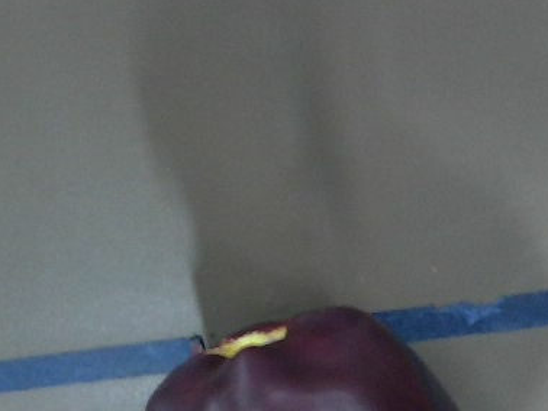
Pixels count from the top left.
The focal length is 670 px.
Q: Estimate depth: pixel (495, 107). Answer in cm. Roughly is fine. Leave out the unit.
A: 14
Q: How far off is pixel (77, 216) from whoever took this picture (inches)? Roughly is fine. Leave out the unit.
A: 6
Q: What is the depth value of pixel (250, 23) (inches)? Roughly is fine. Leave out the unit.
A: 6
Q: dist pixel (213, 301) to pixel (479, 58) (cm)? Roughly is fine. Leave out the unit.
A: 8
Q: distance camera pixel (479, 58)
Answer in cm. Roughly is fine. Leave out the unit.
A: 14
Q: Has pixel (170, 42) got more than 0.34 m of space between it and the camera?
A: No
